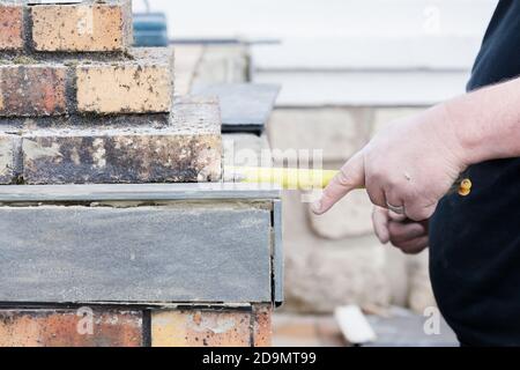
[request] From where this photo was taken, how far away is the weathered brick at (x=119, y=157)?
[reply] 1.50 m
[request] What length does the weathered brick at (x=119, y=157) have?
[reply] 0.21 m
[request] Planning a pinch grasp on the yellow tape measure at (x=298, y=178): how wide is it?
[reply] 0.02 m
